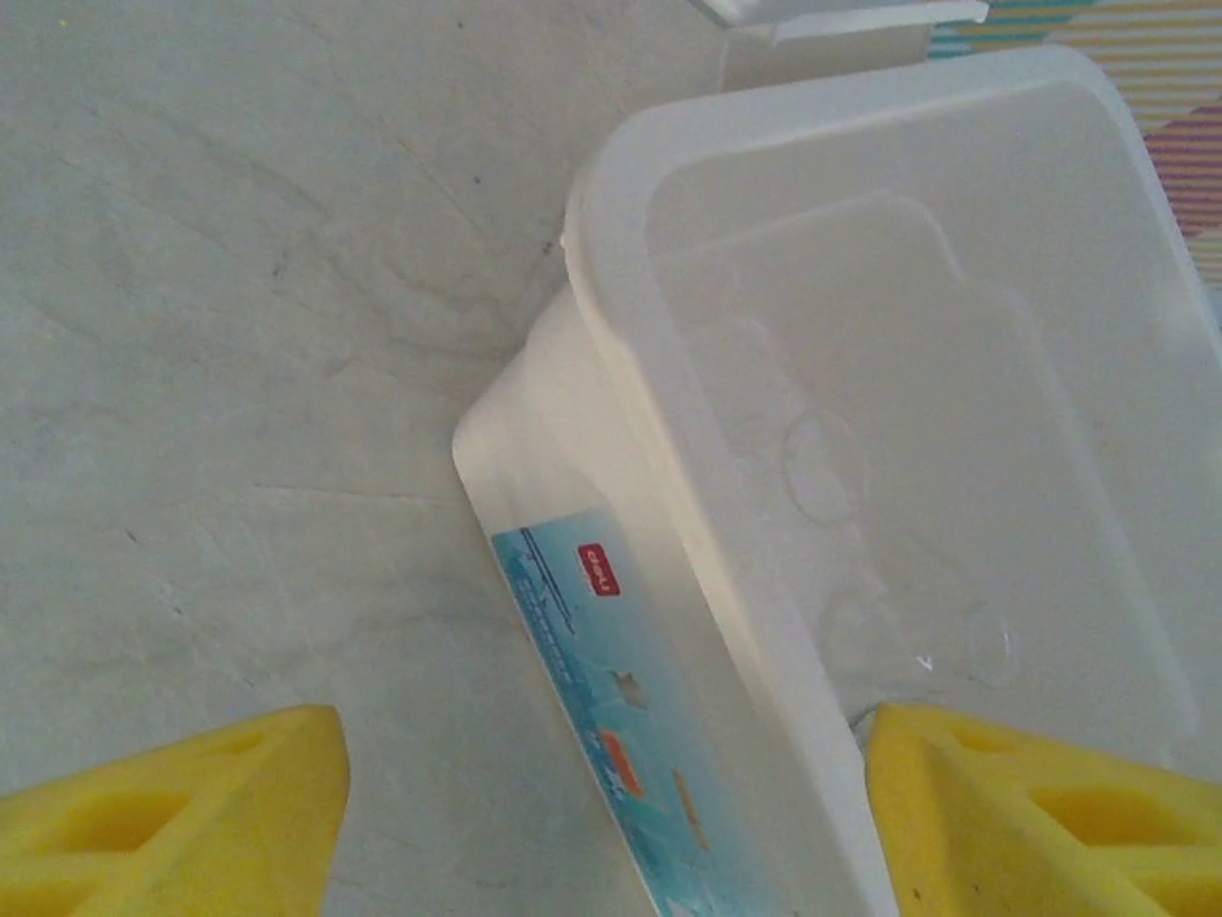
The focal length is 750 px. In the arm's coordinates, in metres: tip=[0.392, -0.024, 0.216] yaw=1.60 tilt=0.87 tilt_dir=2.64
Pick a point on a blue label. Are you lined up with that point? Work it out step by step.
Blue label: pixel (569, 572)
Spot straight below the gripper: (312, 697)
Gap right in the picture: about 0.057 m
Gap up in the picture: about 0.037 m
Picture right, in the arm's axes = (cos(yaw), sin(yaw)) = (cos(1.60), sin(1.60)) = (-0.029, 1.000)
Picture up, in the arm's axes = (-sin(yaw), cos(yaw)) = (-1.000, -0.029)
Move = gap right * picture right + gap up * picture up = 0.057 * (-0.029, 1.000) + 0.037 * (-1.000, -0.029) = (-0.039, 0.056) m
New position = tip + move = (0.392, -0.024) + (-0.039, 0.056) = (0.353, 0.032) m
Length of the move = sqrt((-0.039)^2 + 0.056^2) = 0.068 m
Lined up (within 0.02 m)? 0.068 >= 0.02, so no
